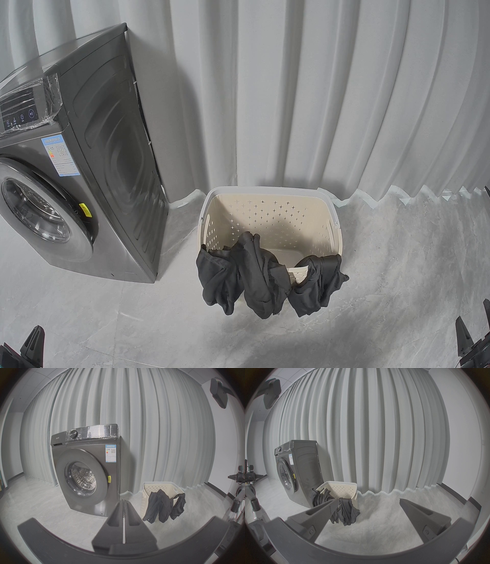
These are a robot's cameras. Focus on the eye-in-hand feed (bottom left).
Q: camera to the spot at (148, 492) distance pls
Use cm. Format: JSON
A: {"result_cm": 69.9}
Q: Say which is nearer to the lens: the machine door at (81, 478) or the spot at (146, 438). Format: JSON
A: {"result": "machine door at (81, 478)"}
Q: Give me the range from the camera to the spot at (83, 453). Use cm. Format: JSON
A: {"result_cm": 36.9}
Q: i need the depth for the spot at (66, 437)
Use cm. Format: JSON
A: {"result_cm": 37.0}
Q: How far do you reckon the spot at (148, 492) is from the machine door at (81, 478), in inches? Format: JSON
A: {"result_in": 28.6}
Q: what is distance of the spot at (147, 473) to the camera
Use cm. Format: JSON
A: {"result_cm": 92.3}
